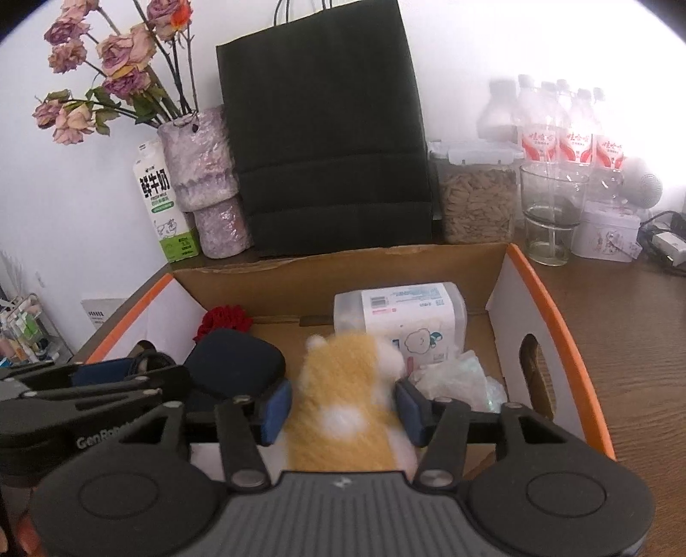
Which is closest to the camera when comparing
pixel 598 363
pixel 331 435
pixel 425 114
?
pixel 331 435

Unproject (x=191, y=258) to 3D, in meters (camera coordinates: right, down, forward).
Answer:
(-0.277, -0.092, 0.525)

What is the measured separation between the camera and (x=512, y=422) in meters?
0.075

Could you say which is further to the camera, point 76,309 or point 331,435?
point 76,309

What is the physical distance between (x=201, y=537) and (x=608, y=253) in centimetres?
45.7

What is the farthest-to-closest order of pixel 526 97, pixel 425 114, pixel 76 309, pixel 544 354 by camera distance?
1. pixel 76 309
2. pixel 425 114
3. pixel 526 97
4. pixel 544 354

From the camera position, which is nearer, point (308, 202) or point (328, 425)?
point (328, 425)

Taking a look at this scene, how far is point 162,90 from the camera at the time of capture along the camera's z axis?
0.987ft

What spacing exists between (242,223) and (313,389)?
40.4 cm

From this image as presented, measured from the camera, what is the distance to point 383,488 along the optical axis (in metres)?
0.053

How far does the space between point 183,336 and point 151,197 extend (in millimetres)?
330

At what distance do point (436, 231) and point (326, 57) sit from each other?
0.270 metres

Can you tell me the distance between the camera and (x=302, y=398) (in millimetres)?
139

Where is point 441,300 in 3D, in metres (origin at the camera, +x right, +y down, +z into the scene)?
(0.060, -0.005, 0.192)

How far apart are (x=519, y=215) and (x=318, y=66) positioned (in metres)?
0.308

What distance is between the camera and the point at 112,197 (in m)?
0.604

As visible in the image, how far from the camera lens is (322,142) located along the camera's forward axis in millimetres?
348

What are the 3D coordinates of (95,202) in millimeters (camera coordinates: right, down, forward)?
(-667, -287, 626)

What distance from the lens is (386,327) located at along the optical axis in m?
0.188

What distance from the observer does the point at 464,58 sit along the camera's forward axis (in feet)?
1.040

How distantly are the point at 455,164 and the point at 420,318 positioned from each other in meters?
0.225

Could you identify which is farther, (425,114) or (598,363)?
(425,114)

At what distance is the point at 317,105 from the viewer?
0.322 m
